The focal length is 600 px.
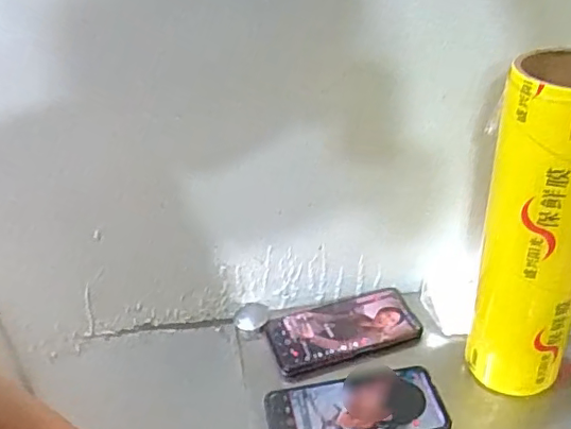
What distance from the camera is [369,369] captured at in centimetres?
60.7

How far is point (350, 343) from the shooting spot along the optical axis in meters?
0.63

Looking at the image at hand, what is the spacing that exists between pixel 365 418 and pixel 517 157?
0.900 ft

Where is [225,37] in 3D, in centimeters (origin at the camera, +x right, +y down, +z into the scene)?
(-5.0, -14.9, 51.7)

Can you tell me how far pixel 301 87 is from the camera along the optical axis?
549 millimetres

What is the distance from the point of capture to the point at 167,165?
58.6 cm

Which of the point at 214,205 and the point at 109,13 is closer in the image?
the point at 109,13

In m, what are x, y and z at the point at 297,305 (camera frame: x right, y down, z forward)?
(0.015, 0.107, 0.702)

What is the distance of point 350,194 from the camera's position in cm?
63.9

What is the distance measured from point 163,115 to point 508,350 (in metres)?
0.39

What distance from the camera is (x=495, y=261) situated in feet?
1.65

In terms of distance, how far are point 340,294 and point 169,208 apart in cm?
22.6

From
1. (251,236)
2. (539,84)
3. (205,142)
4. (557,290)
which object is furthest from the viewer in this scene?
(251,236)

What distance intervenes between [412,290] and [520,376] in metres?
0.17

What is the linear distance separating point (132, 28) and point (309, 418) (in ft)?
1.24

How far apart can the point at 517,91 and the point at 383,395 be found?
1.008ft

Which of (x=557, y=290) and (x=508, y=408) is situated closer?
(x=557, y=290)

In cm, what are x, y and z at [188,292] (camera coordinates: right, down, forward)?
(-10.8, 8.7, 67.1)

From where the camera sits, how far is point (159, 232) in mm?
629

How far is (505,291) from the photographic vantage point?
1.689 ft

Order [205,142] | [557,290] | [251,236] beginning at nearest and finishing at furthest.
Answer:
[557,290], [205,142], [251,236]

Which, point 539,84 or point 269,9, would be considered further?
point 269,9

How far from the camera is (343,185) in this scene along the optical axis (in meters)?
0.63
